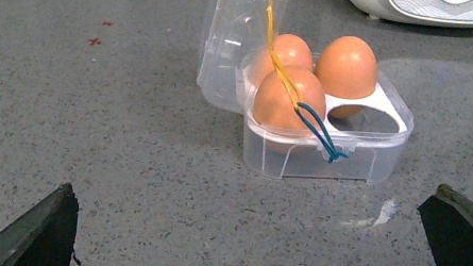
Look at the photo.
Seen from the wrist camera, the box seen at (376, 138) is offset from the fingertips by 8 cm to the right.
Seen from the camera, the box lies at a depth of 24 cm.
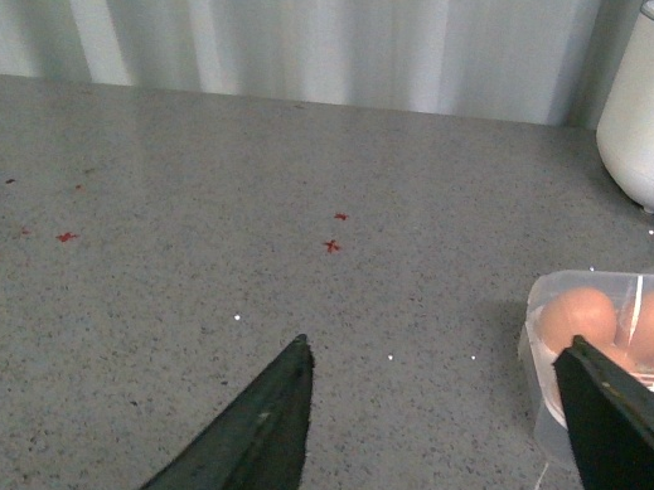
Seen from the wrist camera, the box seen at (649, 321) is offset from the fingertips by 14 cm to the right.
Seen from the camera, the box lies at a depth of 28 cm.
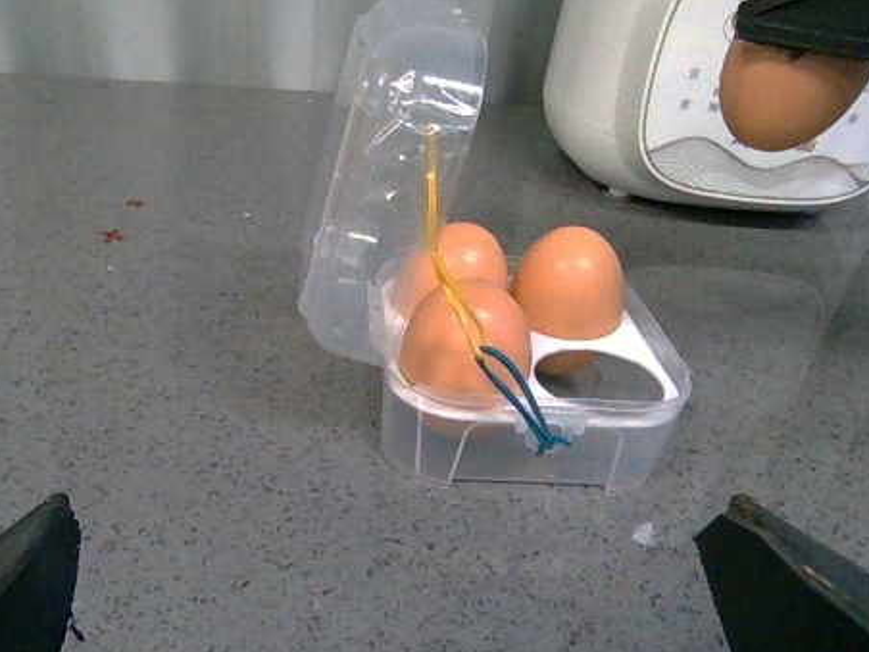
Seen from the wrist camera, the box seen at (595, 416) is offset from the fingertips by 7 cm to the right.
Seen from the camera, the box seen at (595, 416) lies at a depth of 23 cm.
